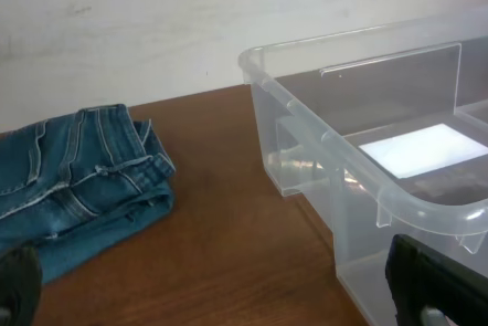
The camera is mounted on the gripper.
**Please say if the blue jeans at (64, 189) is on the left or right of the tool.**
Left

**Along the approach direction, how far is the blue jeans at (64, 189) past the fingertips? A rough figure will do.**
About 18 cm

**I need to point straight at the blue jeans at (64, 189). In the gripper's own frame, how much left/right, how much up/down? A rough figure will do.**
13 cm to the left / 11 cm down

